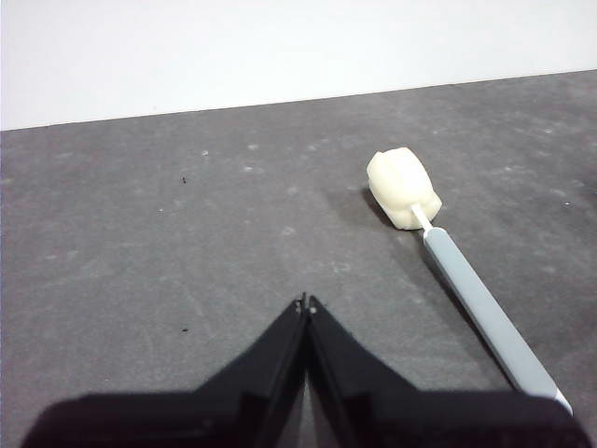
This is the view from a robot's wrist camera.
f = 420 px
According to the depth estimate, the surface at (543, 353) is 0.268 m from the camera.
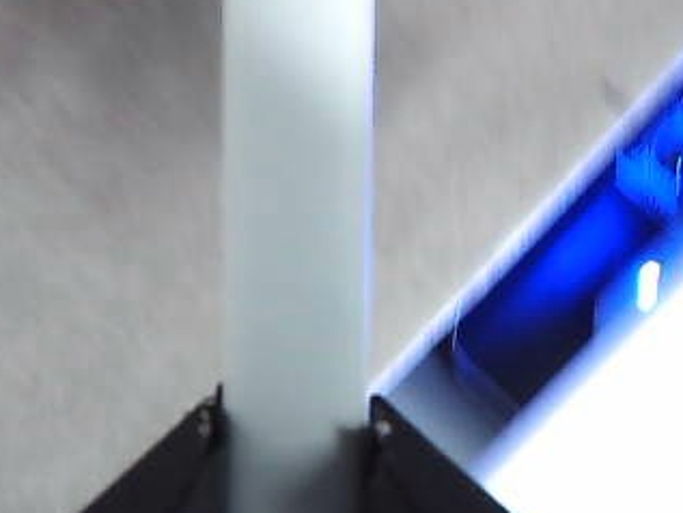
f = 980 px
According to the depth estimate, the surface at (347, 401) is 0.114 m from the camera.
